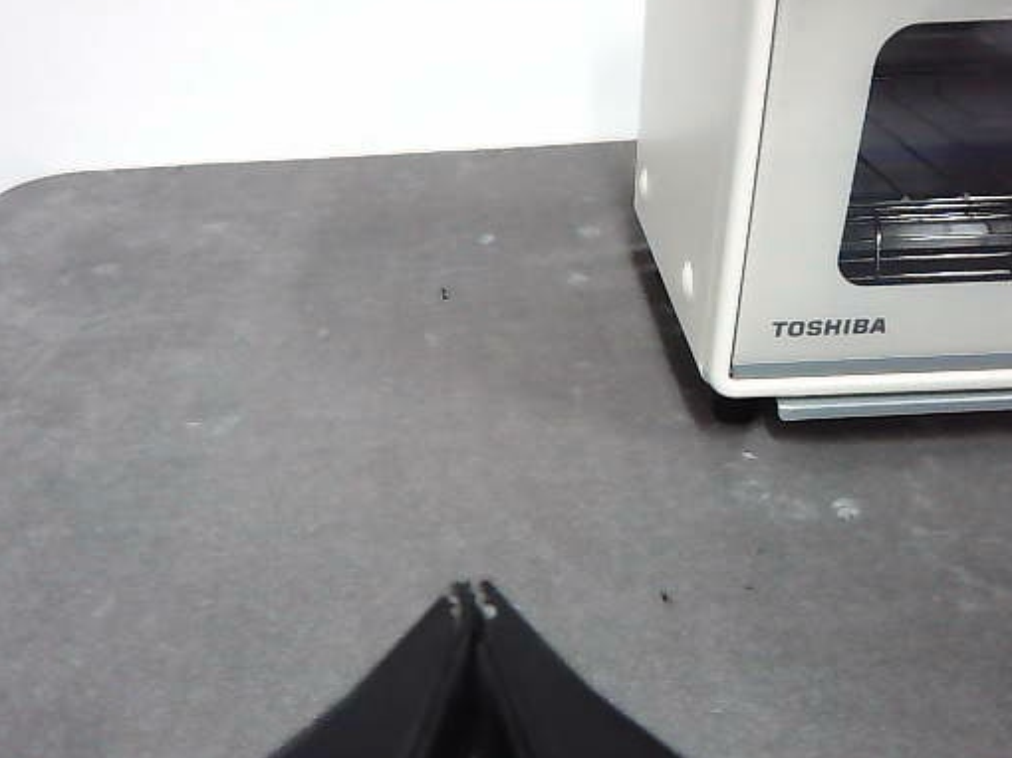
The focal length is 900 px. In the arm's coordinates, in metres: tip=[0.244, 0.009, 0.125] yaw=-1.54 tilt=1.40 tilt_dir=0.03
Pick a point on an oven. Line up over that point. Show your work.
Oven: pixel (854, 173)
Going straight down, the gripper lands: below the image
Offset right in the image ≈ 0.129 m
Offset up in the image ≈ 0.214 m
Image right, in the arm's axes = (cos(yaw), sin(yaw)) = (cos(-1.54), sin(-1.54)) = (0.031, -1.000)
Image up, in the arm's axes = (-sin(yaw), cos(yaw)) = (1.000, 0.031)
Move = offset right × image right + offset up × image up = 0.129 × (0.031, -1.000) + 0.214 × (1.000, 0.031) = (0.218, -0.122) m
Goal = tip + move = (0.244, 0.009) + (0.218, -0.122) = (0.462, -0.113) m
Distance to move = √(0.218² + (-0.122)²) = 0.250 m
Lined up already (within 0.02 m)? 0.250 ≥ 0.02, so no
